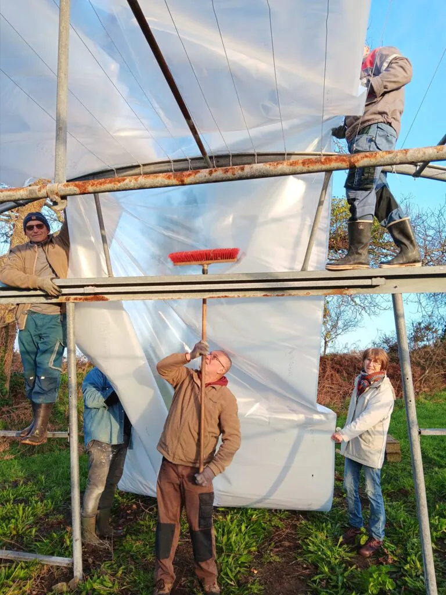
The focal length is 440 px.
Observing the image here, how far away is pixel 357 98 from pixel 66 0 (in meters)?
1.65

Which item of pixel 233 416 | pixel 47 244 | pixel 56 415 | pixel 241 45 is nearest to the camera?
pixel 241 45

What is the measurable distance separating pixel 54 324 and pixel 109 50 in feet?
6.48

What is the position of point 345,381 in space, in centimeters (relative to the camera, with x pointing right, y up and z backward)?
(328, -224, -1177)

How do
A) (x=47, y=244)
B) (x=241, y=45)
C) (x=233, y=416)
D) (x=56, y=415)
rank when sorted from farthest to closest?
(x=56, y=415)
(x=47, y=244)
(x=233, y=416)
(x=241, y=45)

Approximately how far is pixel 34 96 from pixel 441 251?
993 centimetres

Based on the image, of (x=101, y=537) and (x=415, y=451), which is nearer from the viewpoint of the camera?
(x=415, y=451)

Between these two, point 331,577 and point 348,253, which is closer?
point 348,253

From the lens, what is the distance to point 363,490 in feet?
15.1

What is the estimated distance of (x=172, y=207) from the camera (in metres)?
3.85

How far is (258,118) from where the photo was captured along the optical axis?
279cm

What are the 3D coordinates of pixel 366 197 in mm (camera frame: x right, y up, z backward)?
(851, 596, -2615)

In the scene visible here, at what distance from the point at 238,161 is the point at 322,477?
2708 millimetres

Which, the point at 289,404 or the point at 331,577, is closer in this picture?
the point at 331,577

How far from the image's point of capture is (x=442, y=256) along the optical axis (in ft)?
34.3

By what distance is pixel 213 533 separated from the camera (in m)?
2.87

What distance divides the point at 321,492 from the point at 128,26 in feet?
12.0

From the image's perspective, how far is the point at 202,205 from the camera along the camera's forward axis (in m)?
3.74

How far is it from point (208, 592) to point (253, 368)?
5.12 ft

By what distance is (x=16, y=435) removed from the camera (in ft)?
11.3

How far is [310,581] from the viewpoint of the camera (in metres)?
3.08

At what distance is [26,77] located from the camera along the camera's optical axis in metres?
2.91

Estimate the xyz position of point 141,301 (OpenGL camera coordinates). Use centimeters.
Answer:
(-72, -3, -393)
